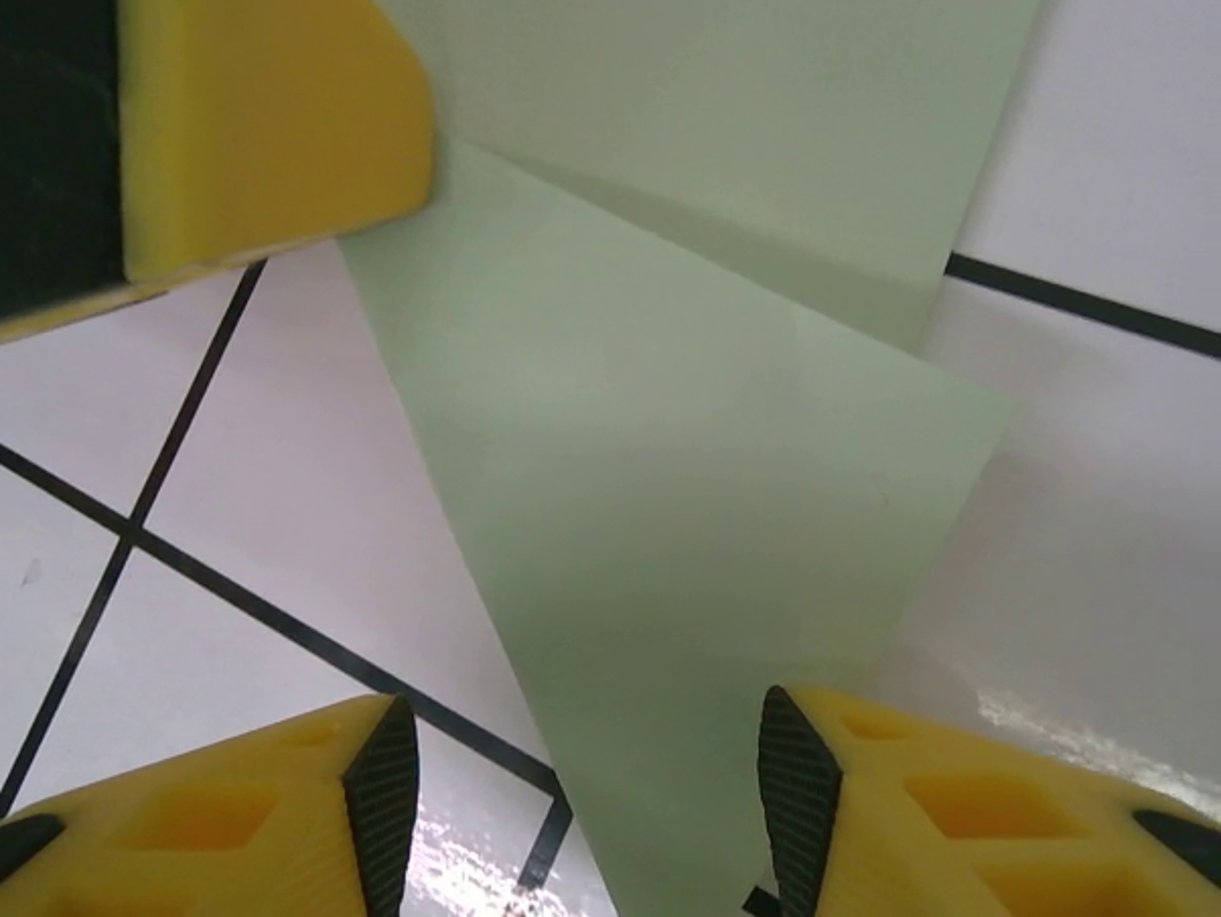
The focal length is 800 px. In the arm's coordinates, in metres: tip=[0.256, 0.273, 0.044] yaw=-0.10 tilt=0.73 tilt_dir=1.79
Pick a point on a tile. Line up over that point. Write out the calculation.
Tile: at (15, 560)
Spot straight below the gripper: (639, 708)
Offset right in the picture ≈ -0.131 m
Offset up in the picture ≈ 0.026 m
Picture right, in the arm's axes = (cos(yaw), sin(yaw)) = (cos(-0.10), sin(-0.10)) = (0.995, -0.100)
Picture up, in the arm's axes = (-sin(yaw), cos(yaw)) = (0.100, 0.995)
Move = offset right × picture right + offset up × picture up = -0.131 × (0.995, -0.100) + 0.026 × (0.100, 0.995) = (-0.128, 0.039) m
New position = tip + move = (0.256, 0.273) + (-0.128, 0.039) = (0.128, 0.312) m
Distance to move = √((-0.128)² + 0.039²) = 0.134 m
Already lined up (within 0.02 m)? 0.134 ≥ 0.02, so no
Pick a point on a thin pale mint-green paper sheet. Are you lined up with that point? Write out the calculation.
Thin pale mint-green paper sheet: at (700, 485)
Spot straight below the gripper: (639, 708)
Offset right in the picture ≈ 0.012 m
Offset up in the picture ≈ 0.031 m
Picture right, in the arm's axes = (cos(yaw), sin(yaw)) = (cos(-0.10), sin(-0.10)) = (0.995, -0.100)
Picture up, in the arm's axes = (-sin(yaw), cos(yaw)) = (0.100, 0.995)
Move = offset right × picture right + offset up × picture up = 0.012 × (0.995, -0.100) + 0.031 × (0.100, 0.995) = (0.015, 0.030) m
New position = tip + move = (0.256, 0.273) + (0.015, 0.030) = (0.271, 0.303) m
Distance to move = √(0.015² + 0.030²) = 0.034 m
Lined up (within 0.02 m)? 0.034 ≥ 0.02, so no
